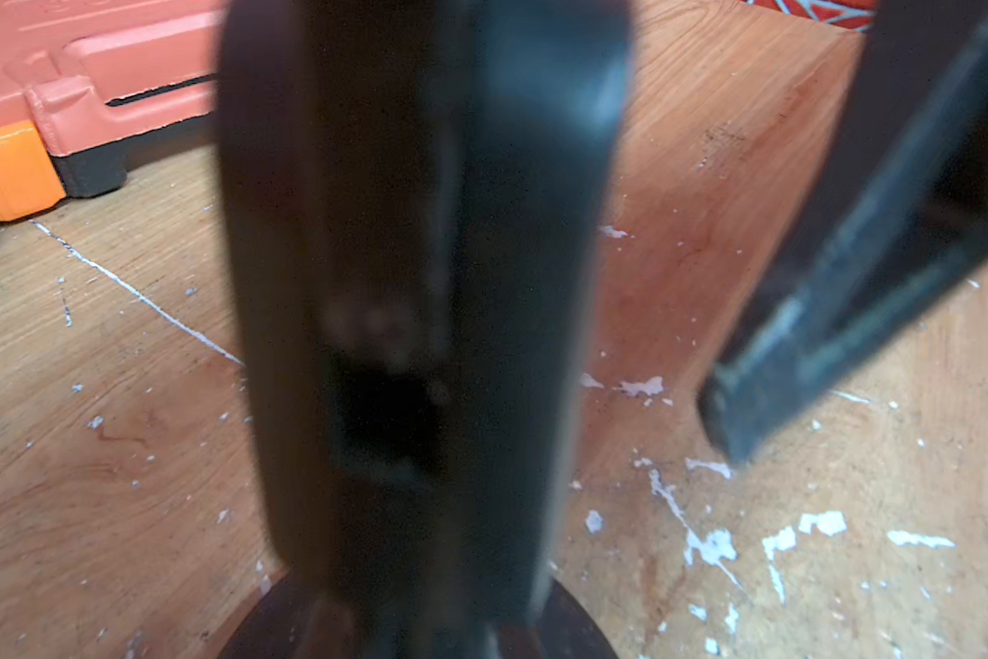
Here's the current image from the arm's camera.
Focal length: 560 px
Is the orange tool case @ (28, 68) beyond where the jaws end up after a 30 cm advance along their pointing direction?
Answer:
no
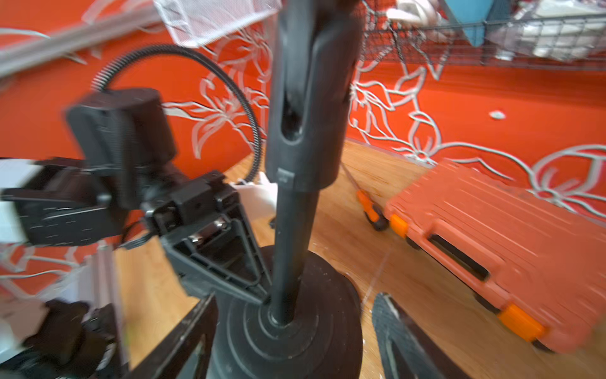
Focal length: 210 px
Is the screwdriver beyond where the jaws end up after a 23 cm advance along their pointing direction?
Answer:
yes
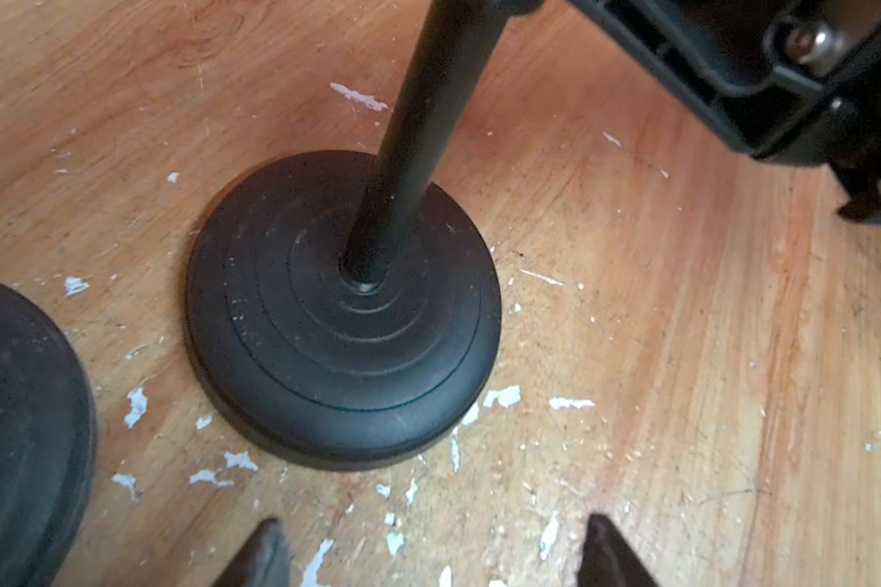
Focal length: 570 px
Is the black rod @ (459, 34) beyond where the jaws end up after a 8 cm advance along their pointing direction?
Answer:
no
